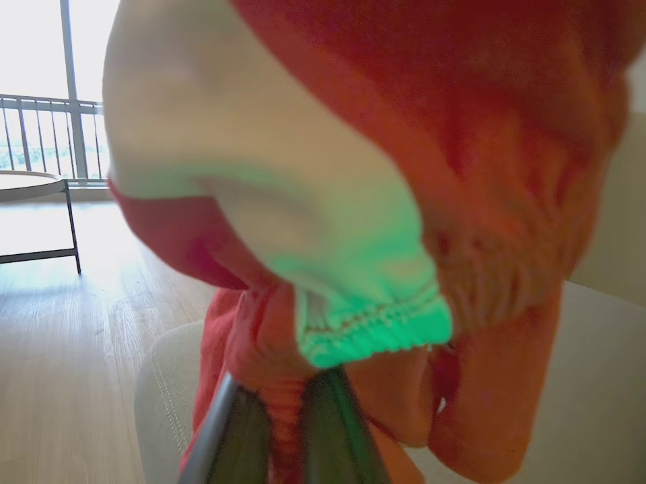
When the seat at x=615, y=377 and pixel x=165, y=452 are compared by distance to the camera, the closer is pixel x=165, y=452.
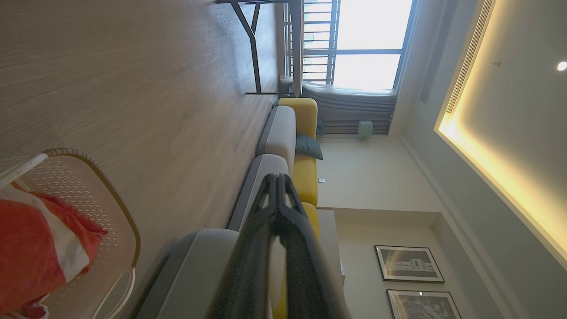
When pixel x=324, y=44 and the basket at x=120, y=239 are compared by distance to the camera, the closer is the basket at x=120, y=239.
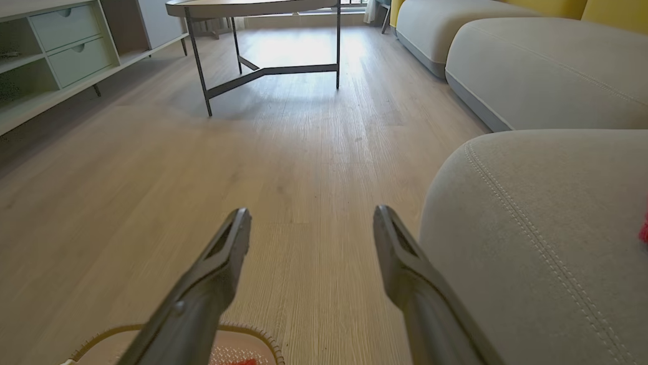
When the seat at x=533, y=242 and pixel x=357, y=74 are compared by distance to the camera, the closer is the seat at x=533, y=242.
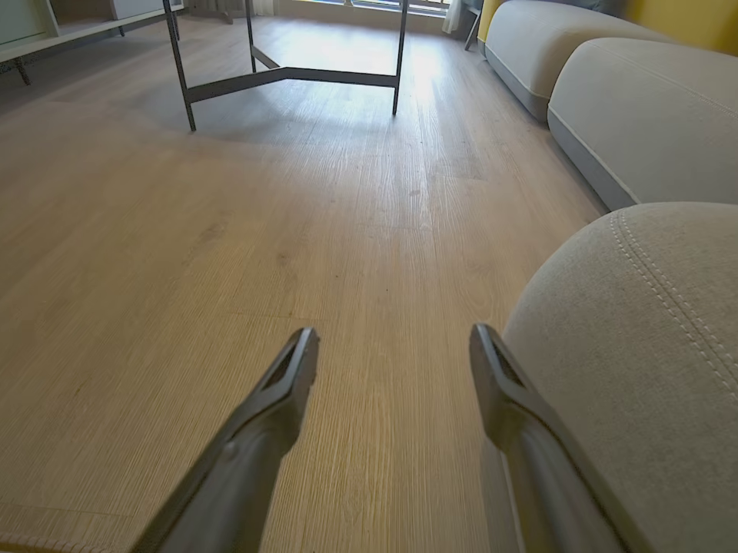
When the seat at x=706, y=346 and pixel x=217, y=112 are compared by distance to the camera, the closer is the seat at x=706, y=346.
